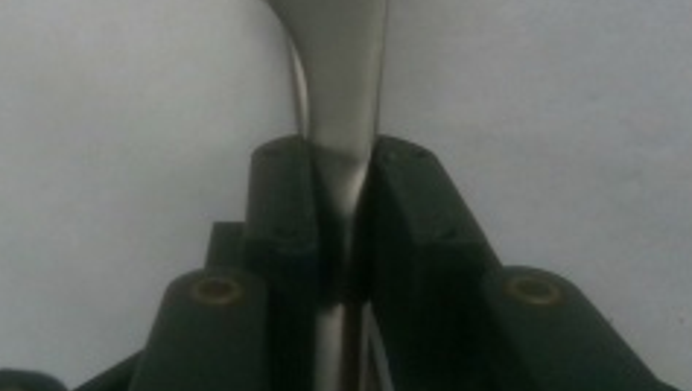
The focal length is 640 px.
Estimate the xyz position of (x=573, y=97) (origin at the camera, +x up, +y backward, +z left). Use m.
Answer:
(0.018, -0.116, -0.040)

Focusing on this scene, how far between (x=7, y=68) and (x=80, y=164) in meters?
0.023

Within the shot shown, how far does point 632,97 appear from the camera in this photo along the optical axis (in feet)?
0.382

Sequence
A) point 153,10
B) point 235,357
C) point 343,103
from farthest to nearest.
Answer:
point 153,10 → point 343,103 → point 235,357

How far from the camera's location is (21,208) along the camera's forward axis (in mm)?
115

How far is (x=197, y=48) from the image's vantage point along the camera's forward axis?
113mm

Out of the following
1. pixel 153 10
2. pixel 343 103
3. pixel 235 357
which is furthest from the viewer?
pixel 153 10

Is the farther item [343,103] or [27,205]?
[27,205]

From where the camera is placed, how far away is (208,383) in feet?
0.181

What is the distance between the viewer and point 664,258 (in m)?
0.119

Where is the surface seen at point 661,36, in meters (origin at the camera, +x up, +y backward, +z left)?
(0.028, -0.115, -0.055)

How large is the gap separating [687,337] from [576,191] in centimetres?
3.3

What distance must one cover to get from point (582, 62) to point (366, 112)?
0.048 metres

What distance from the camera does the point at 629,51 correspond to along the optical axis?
0.379 ft

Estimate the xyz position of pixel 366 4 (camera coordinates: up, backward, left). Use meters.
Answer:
(0.026, -0.087, -0.003)

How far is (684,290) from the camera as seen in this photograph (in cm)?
12.0

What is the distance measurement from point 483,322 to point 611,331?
12 millimetres

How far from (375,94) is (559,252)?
0.166 feet

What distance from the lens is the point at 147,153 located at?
115mm

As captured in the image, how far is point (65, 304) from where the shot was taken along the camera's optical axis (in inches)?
4.63

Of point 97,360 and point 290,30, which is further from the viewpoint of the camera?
point 97,360

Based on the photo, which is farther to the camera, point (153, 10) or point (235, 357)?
point (153, 10)
